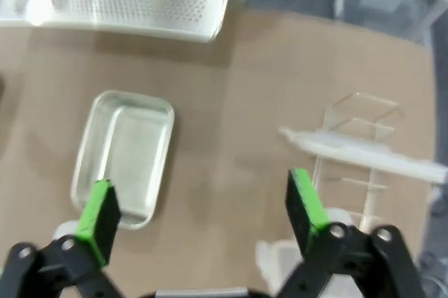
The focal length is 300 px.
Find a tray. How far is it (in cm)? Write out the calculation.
Pixel: (125, 140)
Edge pixels: (79, 150), (163, 167)
Span in the image = √((163 − 79)² + (167 − 150)²) = 86 px
Actual span ≈ 12.8 cm
Depth = focal length × actual span / span in the image = 300 × 12.8 / 86 = 44.7 cm
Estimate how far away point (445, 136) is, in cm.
120.2
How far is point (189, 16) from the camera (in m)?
0.344
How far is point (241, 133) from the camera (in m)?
0.441
